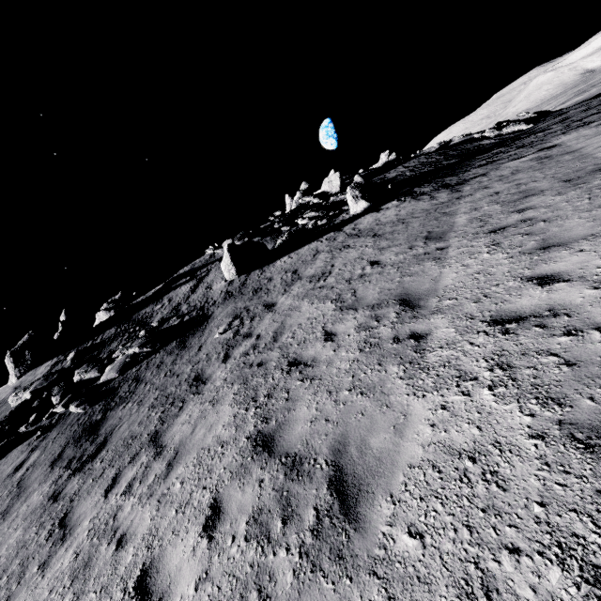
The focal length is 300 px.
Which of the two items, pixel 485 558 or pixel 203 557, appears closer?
pixel 485 558

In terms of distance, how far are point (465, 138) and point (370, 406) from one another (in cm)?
5930

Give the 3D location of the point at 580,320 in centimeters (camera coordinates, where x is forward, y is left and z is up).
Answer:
(343, -320, -23)

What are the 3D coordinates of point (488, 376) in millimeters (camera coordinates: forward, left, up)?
(3514, -2202, -884)

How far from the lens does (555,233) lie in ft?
18.0

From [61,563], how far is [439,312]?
7.96 meters

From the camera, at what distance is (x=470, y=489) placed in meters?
2.59

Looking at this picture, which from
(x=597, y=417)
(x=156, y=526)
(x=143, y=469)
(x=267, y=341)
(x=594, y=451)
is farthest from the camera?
(x=267, y=341)

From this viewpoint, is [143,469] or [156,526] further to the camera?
[143,469]

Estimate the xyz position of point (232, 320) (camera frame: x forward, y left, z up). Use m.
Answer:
(12.60, 2.86, -0.85)

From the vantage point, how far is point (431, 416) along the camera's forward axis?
3.55 metres

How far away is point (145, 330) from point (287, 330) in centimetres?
1077

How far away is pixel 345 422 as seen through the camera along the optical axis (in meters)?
4.30

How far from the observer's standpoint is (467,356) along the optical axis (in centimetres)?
403

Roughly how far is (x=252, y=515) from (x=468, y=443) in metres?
2.68

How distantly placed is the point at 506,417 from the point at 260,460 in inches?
130

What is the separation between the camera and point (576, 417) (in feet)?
8.36

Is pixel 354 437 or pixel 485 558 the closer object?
pixel 485 558

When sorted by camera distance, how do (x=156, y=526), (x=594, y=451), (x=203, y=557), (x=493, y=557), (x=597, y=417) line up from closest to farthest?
1. (x=493, y=557)
2. (x=594, y=451)
3. (x=597, y=417)
4. (x=203, y=557)
5. (x=156, y=526)

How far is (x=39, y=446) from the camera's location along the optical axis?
10336 millimetres

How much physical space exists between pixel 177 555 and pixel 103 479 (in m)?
4.44

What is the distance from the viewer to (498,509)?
7.68ft

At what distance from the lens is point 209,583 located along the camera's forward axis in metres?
3.22
